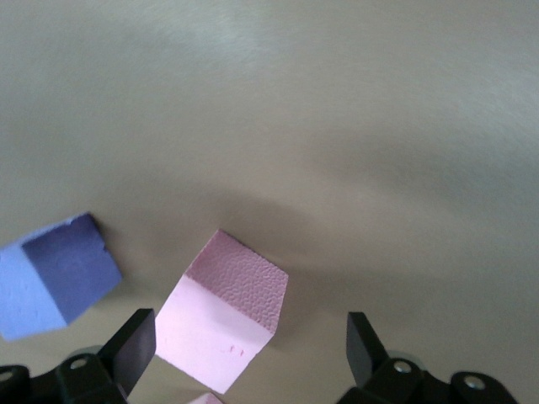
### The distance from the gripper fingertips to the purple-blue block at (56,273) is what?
13.9 cm

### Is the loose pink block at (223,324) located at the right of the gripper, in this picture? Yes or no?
No

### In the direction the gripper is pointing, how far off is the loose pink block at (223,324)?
1.7 cm

